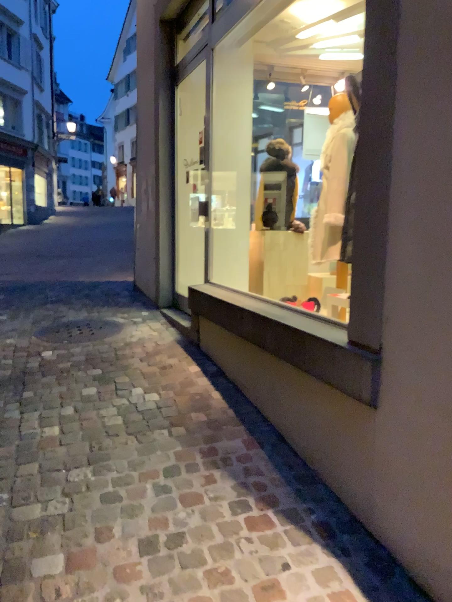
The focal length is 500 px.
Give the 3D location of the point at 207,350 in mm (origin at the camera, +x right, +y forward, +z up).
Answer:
(-125, 3529, -393)

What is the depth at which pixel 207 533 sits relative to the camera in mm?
1789

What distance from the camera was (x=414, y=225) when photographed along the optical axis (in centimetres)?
152

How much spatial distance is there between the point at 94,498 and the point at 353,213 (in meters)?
1.48

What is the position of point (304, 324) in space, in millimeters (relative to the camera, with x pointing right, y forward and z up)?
(346, 2217, -133)

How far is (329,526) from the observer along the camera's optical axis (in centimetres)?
182

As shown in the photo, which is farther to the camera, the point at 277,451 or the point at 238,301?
the point at 238,301

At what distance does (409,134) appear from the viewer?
154 cm

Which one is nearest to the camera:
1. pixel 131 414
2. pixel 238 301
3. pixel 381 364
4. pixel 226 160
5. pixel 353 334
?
pixel 381 364

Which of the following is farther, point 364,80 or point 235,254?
point 235,254

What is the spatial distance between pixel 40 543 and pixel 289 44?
13.9 feet

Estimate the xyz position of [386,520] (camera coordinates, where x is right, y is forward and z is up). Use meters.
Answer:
(0.54, 1.70, -0.76)

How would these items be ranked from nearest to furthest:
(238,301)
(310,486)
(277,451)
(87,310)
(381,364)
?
(381,364) → (310,486) → (277,451) → (238,301) → (87,310)

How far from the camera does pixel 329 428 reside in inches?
79.6

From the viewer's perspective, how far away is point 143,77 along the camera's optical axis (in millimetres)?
4957

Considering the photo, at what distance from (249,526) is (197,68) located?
135 inches

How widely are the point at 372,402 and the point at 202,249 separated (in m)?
2.46

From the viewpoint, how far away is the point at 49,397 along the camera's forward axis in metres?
2.89

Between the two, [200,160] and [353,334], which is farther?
[200,160]

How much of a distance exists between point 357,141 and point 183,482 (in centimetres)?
151

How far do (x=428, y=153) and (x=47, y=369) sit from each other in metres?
2.72

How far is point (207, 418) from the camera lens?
2.64 meters

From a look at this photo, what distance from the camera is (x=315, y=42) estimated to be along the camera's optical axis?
440cm
